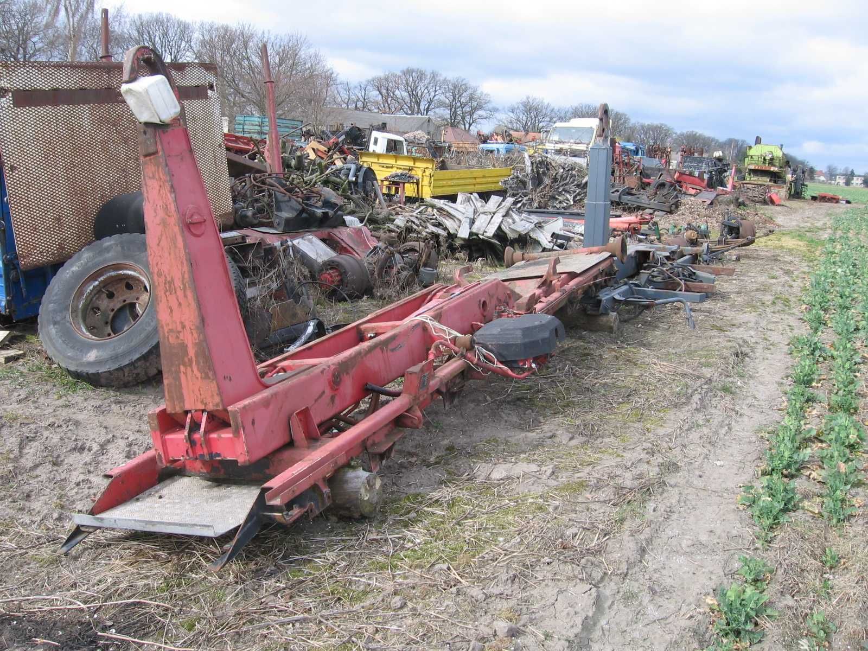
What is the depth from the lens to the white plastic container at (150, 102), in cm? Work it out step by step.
Edges: (124, 99), (177, 99)
Real span parallel to the image plane ≈ 21.0 cm
Apparent span = 177 − 124 = 53 px
Focal length ≈ 680 px
Distance = focal length × real span ÷ apparent span = 680 × 21.0 ÷ 53 = 269.4 cm
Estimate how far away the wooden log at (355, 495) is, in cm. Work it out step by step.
Edges: (330, 492), (382, 492)
Real span parallel to the image plane ≈ 24.8 cm
Apparent span = 382 − 330 = 52 px
Distance = focal length × real span ÷ apparent span = 680 × 24.8 ÷ 52 = 324.3 cm
